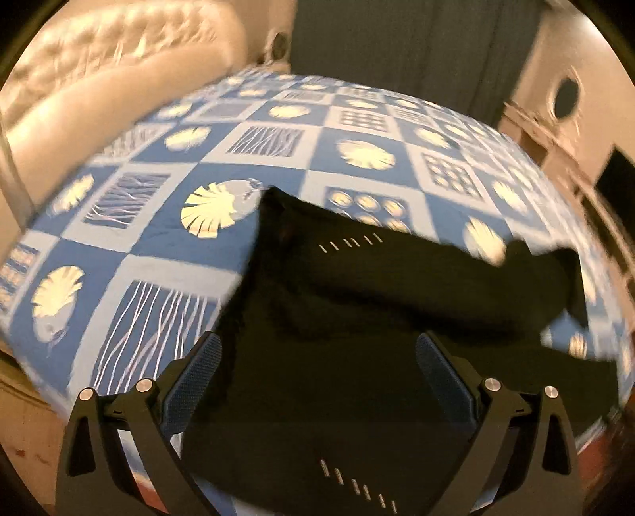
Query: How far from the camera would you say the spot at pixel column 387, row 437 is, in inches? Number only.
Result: 6.6
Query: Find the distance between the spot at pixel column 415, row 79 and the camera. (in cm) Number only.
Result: 195.5
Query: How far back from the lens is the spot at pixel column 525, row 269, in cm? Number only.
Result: 26.6
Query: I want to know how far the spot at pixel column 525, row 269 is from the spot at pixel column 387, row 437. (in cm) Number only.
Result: 30.6
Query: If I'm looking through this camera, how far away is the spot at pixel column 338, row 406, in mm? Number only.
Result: 183
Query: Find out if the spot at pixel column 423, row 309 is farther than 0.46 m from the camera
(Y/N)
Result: N
